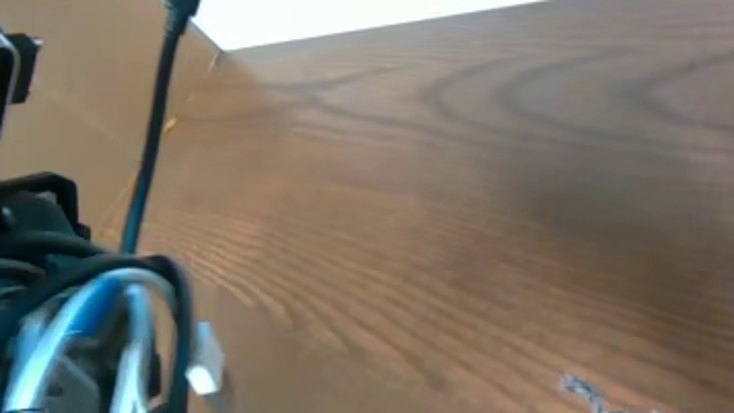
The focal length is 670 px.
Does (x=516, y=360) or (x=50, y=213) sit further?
(x=516, y=360)

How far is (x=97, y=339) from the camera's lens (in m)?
0.128

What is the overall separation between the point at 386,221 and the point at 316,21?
36.7cm

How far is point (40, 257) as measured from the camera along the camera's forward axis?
195 millimetres

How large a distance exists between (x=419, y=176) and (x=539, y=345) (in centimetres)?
20.6

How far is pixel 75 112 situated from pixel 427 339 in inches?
26.67

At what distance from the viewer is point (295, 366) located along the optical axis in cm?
54.4

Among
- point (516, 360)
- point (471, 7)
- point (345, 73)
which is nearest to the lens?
point (516, 360)

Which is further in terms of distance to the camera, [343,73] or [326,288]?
[343,73]

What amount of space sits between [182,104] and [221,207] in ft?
1.074

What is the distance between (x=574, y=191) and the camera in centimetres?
47.5

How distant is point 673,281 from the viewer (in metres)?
0.396

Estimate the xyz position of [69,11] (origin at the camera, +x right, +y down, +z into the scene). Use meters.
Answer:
(-0.415, -0.272, 0.902)

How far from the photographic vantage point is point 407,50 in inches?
28.01

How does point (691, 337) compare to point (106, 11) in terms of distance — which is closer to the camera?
point (691, 337)

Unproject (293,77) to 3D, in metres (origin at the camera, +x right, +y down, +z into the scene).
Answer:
(-0.093, -0.160, 0.840)

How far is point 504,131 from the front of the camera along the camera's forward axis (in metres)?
0.553

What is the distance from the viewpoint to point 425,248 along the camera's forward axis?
1.737 feet

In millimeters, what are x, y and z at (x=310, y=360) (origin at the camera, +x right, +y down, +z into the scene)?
(-47, 125, 539)

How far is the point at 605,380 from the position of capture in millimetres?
386

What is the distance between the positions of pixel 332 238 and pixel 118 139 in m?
0.507

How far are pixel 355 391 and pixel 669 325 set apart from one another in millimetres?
216

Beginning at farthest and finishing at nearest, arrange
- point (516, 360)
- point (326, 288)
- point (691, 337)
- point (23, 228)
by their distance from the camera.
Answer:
1. point (326, 288)
2. point (516, 360)
3. point (691, 337)
4. point (23, 228)
